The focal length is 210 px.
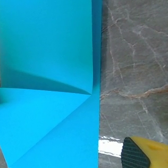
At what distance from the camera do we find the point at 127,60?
11.6 cm

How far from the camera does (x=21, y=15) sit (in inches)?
5.72

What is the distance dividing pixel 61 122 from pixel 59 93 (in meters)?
0.02

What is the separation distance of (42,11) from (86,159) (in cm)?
10.4

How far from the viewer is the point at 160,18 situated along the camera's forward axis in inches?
4.04

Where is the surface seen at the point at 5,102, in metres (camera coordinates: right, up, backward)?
(-0.063, -0.015, -0.161)

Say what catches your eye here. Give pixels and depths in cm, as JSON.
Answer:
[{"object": "paper", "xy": [45, 10], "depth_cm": 13.2}]

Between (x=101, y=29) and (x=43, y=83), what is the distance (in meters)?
0.06

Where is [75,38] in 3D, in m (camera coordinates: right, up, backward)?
(-0.005, 0.028, -0.126)

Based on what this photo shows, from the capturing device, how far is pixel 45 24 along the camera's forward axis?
0.14m

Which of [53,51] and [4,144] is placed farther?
[4,144]

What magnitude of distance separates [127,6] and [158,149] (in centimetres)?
6.9

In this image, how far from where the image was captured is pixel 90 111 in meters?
0.14

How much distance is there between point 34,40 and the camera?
0.14m

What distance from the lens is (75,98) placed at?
5.37 inches

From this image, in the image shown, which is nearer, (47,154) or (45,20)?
(45,20)

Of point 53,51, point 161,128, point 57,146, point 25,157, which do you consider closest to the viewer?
point 161,128

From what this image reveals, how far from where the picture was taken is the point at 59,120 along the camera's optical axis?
0.15m
